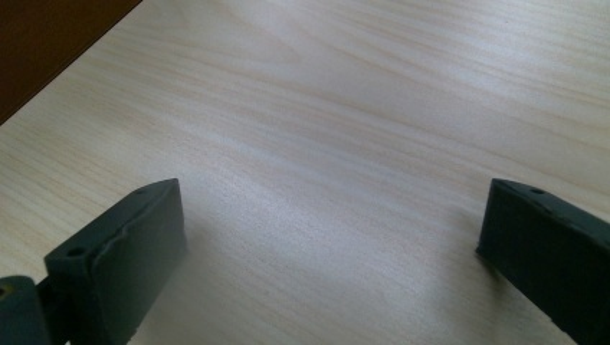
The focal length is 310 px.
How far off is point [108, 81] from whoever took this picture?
Roughly 0.128 m

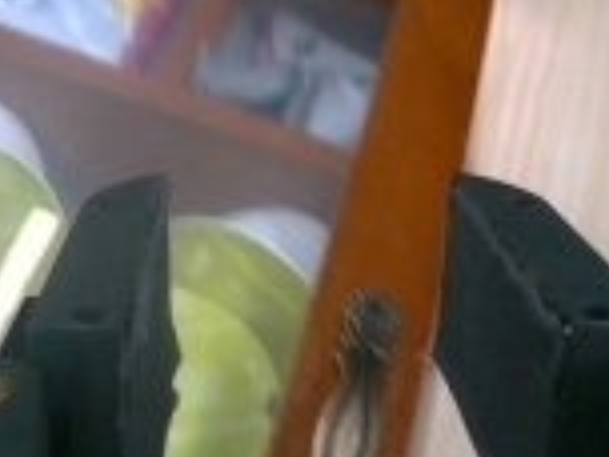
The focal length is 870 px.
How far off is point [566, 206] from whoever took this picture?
Roughly 0.272 m

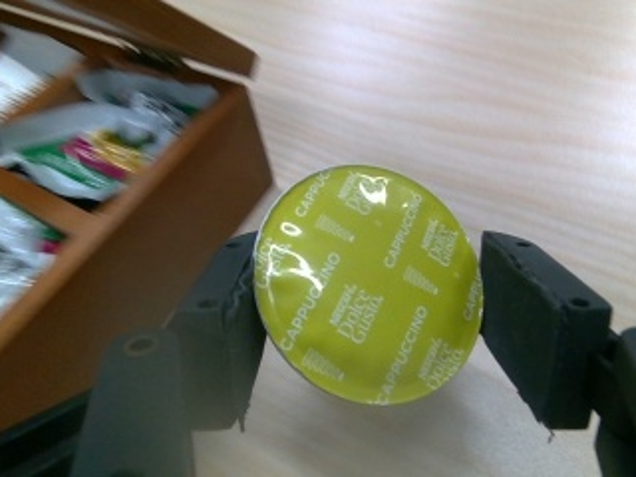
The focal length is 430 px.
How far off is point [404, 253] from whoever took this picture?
Roughly 0.086 m

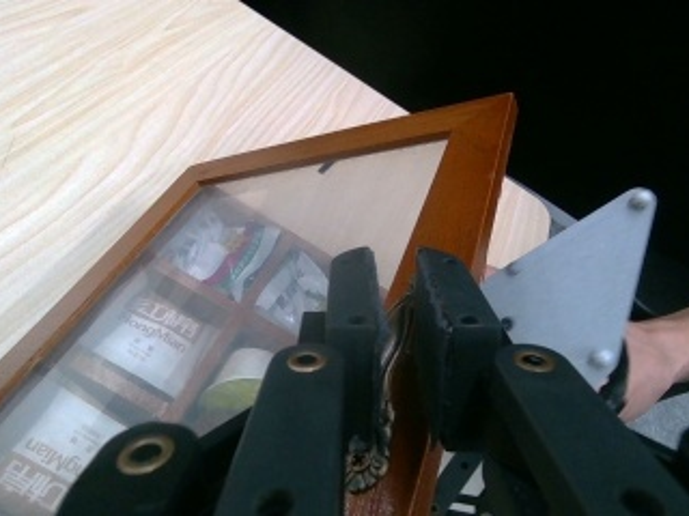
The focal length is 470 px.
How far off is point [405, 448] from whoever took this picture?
Roughly 0.092 m

